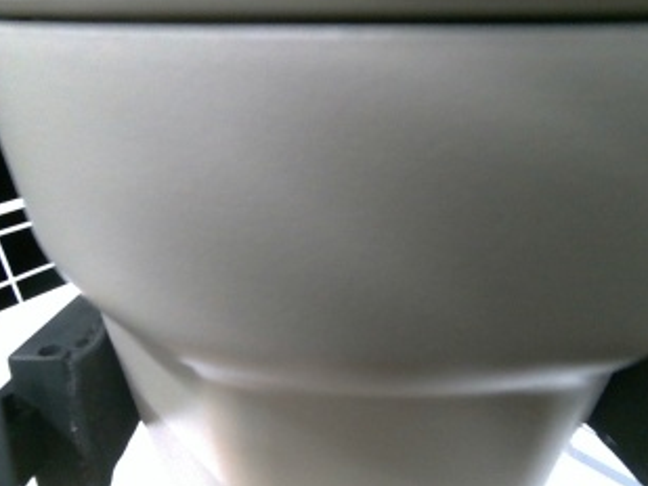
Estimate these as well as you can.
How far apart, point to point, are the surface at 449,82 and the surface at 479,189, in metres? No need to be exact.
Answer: 0.01 metres
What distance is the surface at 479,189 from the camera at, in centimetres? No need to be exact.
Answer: 4 centimetres
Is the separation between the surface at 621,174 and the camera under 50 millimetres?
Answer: yes
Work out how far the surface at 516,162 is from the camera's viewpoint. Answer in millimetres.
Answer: 38 millimetres
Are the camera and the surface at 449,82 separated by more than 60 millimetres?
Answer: no
